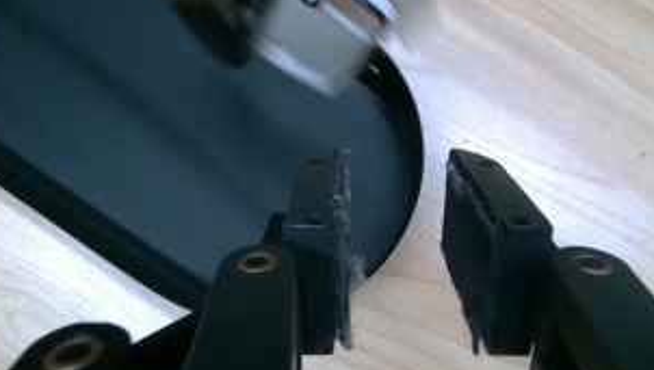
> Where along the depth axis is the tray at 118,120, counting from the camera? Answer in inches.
10.0 in or so.
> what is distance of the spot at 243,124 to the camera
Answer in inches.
It's about 9.8 in away.
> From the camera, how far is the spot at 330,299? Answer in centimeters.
Roughly 8.0 cm from the viewpoint.
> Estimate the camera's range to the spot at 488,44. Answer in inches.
9.9 in from the camera.
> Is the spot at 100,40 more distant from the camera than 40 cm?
no
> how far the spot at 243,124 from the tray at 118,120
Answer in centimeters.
Approximately 6.6 cm.
